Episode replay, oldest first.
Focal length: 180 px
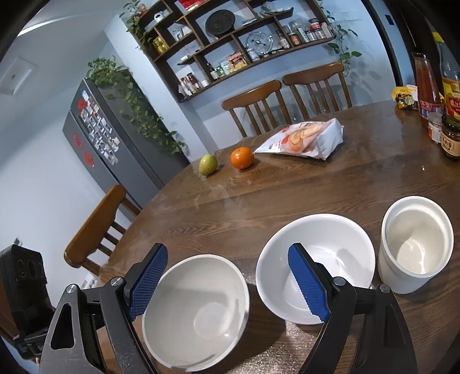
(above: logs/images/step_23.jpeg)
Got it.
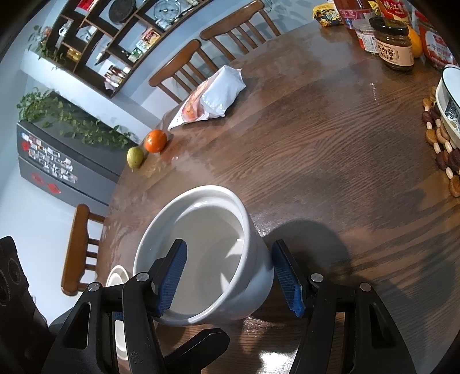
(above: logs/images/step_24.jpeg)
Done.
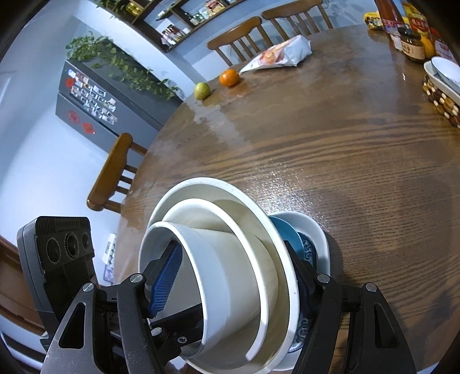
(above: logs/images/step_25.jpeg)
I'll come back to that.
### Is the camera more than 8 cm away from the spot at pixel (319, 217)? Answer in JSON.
{"answer": true}

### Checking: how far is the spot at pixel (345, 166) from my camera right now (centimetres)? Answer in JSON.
{"answer_cm": 16.3}

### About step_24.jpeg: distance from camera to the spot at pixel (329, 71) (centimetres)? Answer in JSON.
{"answer_cm": 18.1}

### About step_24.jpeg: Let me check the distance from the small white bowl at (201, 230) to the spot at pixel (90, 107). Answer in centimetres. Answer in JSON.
{"answer_cm": 157.1}

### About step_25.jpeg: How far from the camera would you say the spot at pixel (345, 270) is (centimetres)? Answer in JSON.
{"answer_cm": 12.1}

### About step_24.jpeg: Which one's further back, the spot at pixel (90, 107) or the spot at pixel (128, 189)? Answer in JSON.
{"answer": "spot at pixel (90, 107)"}

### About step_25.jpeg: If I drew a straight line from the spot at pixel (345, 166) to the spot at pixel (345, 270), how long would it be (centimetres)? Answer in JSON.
{"answer_cm": 11.0}

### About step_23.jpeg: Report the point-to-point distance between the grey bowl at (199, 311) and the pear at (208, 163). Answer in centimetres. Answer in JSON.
{"answer_cm": 40.7}

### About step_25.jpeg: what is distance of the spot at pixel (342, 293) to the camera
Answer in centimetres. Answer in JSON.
{"answer_cm": 6.6}

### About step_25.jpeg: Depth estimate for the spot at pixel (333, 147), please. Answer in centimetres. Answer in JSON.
{"answer_cm": 18.3}

